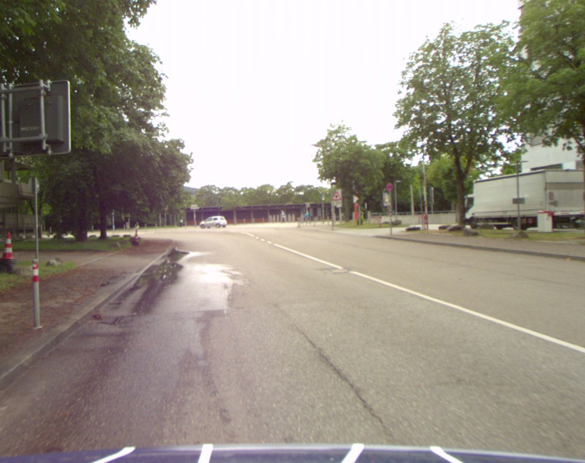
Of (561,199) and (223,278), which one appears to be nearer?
(223,278)

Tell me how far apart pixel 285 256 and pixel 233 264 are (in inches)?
114

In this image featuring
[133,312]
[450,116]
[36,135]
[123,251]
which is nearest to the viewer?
[36,135]

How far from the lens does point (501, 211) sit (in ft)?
103

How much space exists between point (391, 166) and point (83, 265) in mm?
49351

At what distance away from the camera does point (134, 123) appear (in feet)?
75.4

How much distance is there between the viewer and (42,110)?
6889 mm

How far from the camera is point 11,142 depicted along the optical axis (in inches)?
279

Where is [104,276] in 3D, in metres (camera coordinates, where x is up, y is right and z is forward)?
(-1.37, -5.85, 12.83)

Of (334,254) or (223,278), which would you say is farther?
(334,254)

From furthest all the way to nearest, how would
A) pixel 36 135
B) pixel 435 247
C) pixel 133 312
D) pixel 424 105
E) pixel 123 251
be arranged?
pixel 424 105 → pixel 123 251 → pixel 435 247 → pixel 133 312 → pixel 36 135

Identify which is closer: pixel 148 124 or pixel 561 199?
pixel 148 124

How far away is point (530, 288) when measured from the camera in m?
9.71

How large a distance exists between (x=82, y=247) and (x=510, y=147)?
23270 mm

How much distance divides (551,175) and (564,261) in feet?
52.4

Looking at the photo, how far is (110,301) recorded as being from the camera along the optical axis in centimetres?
880

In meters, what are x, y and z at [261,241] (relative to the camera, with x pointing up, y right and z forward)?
(-0.57, -2.24, 28.00)

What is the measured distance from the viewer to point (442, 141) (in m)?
28.0

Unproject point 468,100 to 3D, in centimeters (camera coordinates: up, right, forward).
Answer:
(645, 820, 2374)

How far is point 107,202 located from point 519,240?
22.4 meters

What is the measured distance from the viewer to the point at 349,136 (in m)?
47.8

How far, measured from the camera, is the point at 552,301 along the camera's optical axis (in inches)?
333

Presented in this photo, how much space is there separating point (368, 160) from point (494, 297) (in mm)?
31610
